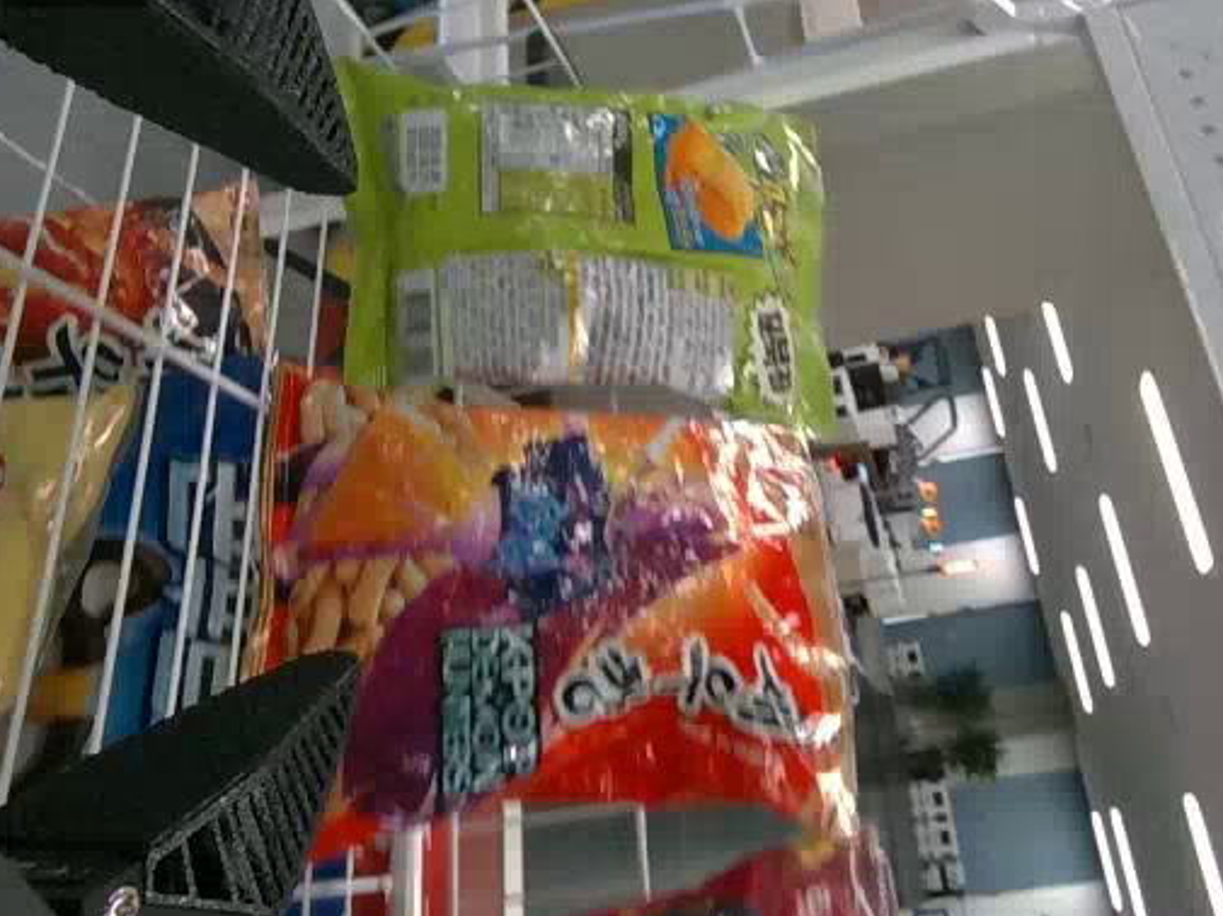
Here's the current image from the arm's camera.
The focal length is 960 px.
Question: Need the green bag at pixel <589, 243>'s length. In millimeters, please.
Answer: Best guess, 215 millimeters.

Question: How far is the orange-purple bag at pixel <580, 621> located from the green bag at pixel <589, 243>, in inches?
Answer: approx 6.3 inches

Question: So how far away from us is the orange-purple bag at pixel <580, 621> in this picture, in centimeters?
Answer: I'd estimate 32.4 centimeters.

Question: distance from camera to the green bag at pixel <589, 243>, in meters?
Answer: Maybe 0.398 meters.

